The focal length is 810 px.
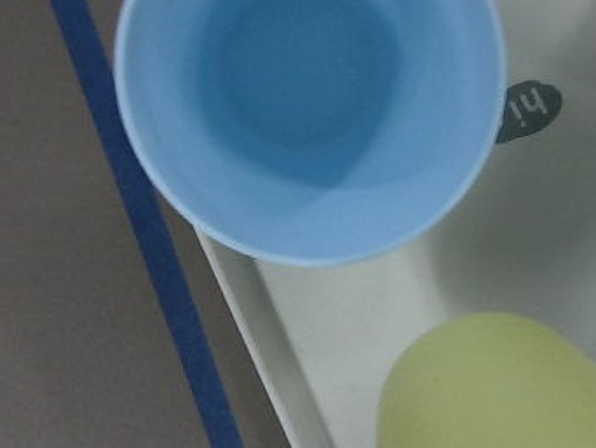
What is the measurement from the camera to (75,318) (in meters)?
0.281

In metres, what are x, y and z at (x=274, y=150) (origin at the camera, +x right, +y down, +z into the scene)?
(-0.007, -0.023, 0.255)

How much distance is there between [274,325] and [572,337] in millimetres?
104

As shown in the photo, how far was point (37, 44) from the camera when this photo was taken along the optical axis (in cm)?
26.5

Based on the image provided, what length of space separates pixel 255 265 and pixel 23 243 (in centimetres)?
7.7

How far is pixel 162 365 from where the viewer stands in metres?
0.284

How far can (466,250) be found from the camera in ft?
0.907

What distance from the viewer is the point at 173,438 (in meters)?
0.288

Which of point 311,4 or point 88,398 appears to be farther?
point 88,398

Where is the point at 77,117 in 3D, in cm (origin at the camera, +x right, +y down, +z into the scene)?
(-7.3, -3.5, 26.9)

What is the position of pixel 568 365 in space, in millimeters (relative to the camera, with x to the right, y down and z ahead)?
(60, 31, 181)

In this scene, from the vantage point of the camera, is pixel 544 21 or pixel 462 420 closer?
pixel 462 420

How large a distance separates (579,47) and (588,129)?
0.028m

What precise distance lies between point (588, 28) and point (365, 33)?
0.255 ft

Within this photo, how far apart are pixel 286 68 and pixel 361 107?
2.7 cm

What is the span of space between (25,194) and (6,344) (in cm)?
5.2

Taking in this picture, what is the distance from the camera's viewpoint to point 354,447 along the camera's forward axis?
0.940ft

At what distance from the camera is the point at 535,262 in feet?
0.912

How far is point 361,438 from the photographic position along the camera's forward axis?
286 millimetres

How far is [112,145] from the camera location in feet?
0.889

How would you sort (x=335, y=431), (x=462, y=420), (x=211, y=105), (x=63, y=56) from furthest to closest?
(x=335, y=431) > (x=63, y=56) > (x=211, y=105) > (x=462, y=420)

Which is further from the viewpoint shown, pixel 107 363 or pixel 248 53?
pixel 107 363

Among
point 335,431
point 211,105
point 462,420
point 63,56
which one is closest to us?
point 462,420
